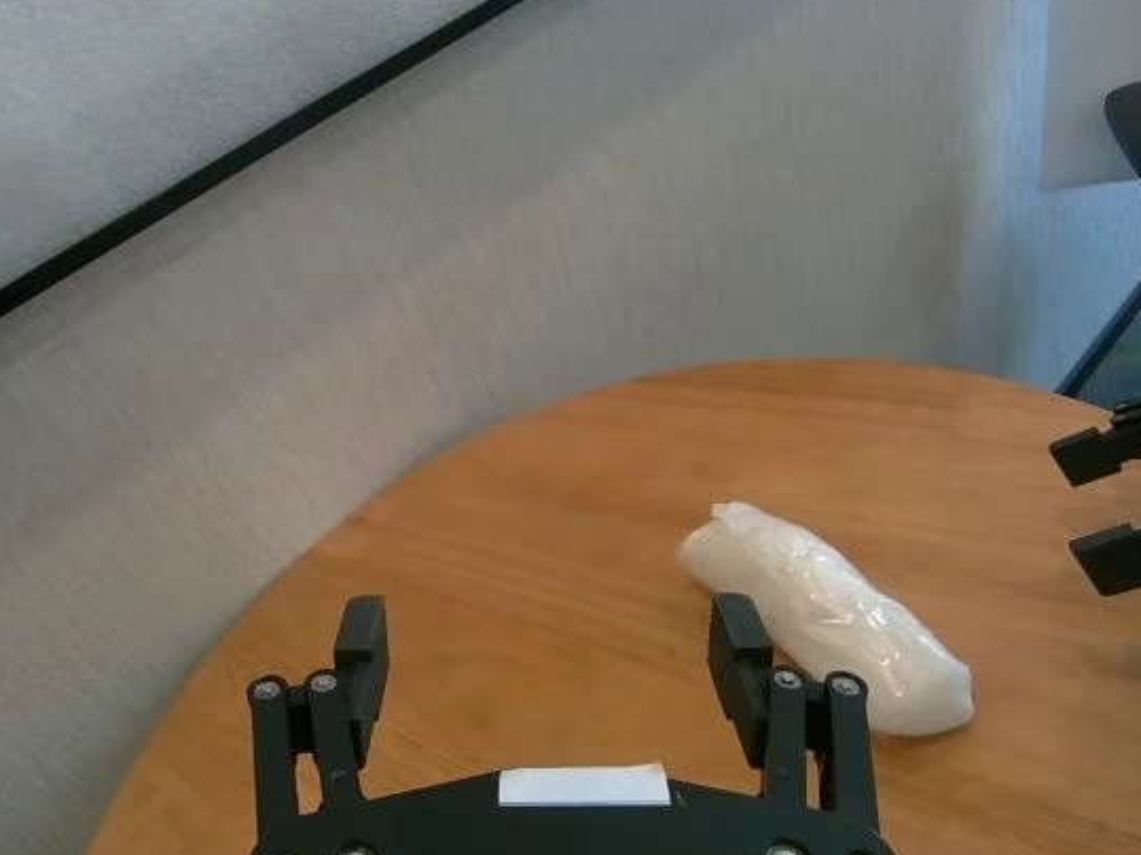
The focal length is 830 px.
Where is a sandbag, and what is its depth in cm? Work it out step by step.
Position in the image: (824, 621)
Opposite edges: (710, 518), (959, 727)
Size in pixels = √((959 - 710)² + (727 - 518)²) = 325 px
Actual size ≈ 13.2 cm
Depth = focal length × actual size / size in pixels = 830 × 13.2 / 325 = 33.7 cm
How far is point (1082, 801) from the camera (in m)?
0.286
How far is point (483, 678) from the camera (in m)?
0.425
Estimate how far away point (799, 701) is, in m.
0.135
